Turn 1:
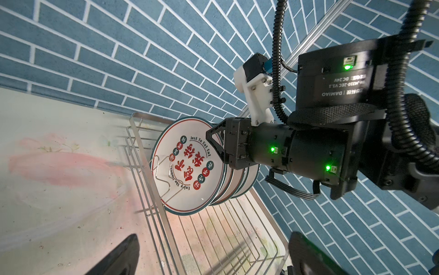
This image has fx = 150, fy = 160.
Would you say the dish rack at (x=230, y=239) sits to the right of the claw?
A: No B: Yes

B

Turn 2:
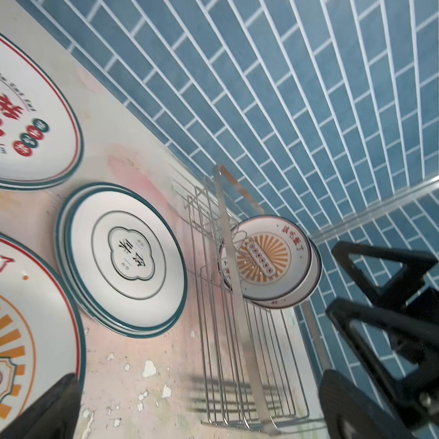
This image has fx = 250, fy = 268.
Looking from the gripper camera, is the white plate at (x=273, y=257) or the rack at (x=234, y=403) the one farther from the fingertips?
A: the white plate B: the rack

A

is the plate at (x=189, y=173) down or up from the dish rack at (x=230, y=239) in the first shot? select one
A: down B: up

B

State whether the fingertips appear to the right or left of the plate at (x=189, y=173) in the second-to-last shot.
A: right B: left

A

